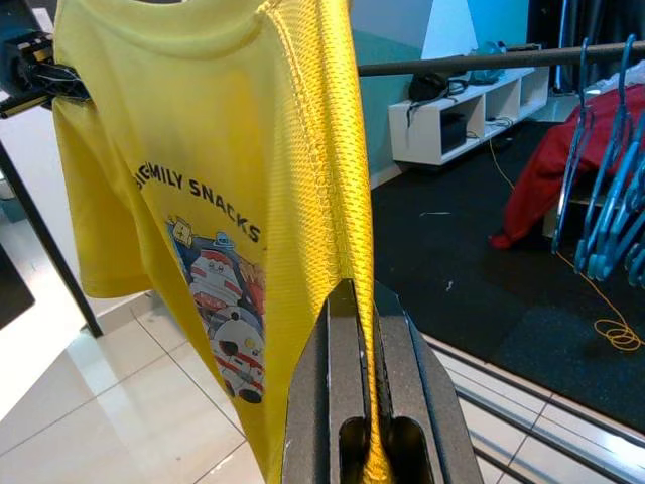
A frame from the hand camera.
Nearer to camera: point column 353, row 193, or point column 411, row 431?
point column 411, row 431
Nearer to camera: point column 320, row 445, or point column 55, row 76?
point column 320, row 445
Nearer to camera: point column 184, row 208, or point column 304, row 43?
point column 304, row 43
Next, the distance between point column 353, row 193 and point column 184, row 208. In metres, please.
0.256
Measure how far point column 304, row 43 and point column 320, row 445 are from each other. In metres, please.
0.095
How far into the scene is point column 409, row 426, counting from the camera (metres)?
0.069
